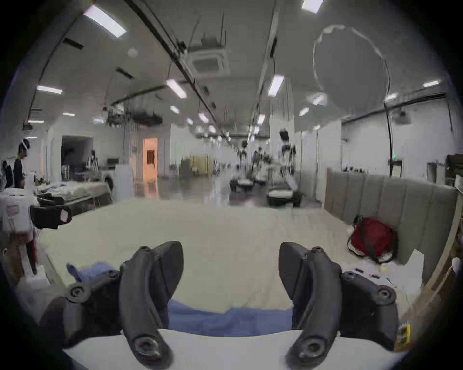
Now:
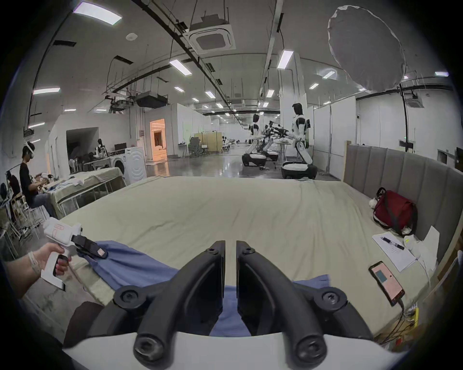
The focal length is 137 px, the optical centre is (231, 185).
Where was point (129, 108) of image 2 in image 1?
[125, 123]
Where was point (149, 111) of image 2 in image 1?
[144, 129]
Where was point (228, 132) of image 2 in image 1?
[220, 155]
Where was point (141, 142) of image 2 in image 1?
[134, 159]
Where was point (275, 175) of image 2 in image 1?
[260, 201]
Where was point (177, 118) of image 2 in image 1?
[170, 138]
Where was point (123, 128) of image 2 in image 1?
[117, 142]
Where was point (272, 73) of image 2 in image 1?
[264, 98]
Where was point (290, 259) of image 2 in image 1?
[244, 290]
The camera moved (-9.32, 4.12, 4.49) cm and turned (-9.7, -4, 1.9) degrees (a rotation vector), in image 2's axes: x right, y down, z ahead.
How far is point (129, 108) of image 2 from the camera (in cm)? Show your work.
Same point in image 1: (125, 123)
Lens distortion: too large to triangulate
Estimated depth ~ 554.8 cm
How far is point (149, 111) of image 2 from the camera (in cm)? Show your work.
Same point in image 1: (144, 129)
Lens distortion: too large to triangulate
Estimated depth ~ 632.0 cm
